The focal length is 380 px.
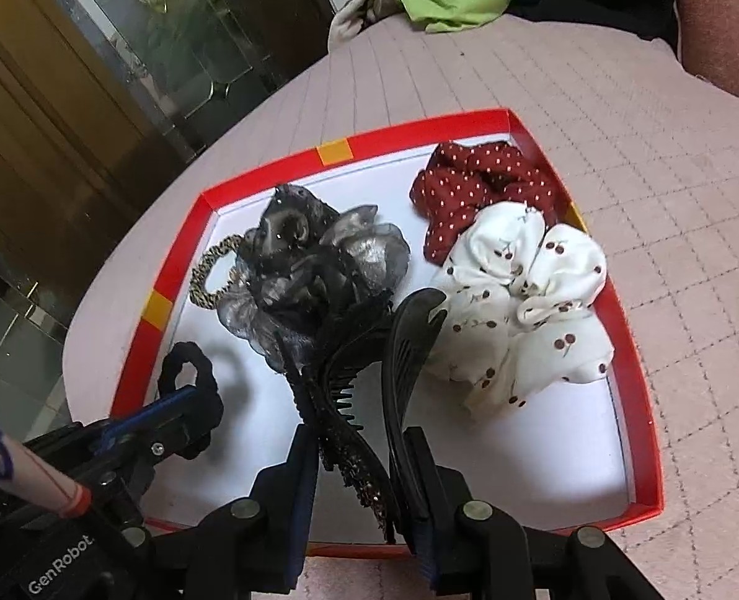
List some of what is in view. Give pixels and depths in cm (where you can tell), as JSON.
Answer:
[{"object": "grey organza scrunchie", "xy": [301, 258], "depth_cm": 17.1}, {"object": "red dotted scrunchie", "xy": [487, 184], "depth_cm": 19.1}, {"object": "white cherry scrunchie", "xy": [531, 308], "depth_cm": 14.1}, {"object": "white floor", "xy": [719, 406]}]

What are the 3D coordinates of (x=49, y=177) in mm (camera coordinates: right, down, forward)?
(-628, -266, 529)

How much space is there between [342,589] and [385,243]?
0.16 m

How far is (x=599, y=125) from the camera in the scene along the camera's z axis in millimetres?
248

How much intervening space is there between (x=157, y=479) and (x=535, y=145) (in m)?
0.30

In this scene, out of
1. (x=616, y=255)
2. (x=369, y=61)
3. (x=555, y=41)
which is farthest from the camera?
(x=369, y=61)

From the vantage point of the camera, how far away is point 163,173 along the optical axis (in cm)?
73.1

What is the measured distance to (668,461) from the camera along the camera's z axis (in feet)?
0.37

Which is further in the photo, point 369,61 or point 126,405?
point 369,61

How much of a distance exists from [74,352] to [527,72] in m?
0.58

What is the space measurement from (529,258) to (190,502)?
0.670 ft

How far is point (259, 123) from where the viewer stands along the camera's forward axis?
45.0cm

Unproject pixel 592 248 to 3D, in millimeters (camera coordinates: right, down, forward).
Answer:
(92, -23, 137)

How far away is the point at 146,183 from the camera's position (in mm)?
707

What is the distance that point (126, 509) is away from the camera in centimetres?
9.0

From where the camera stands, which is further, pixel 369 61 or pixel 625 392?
pixel 369 61

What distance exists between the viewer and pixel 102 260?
68.1 centimetres

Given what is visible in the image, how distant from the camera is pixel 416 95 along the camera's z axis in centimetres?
35.3
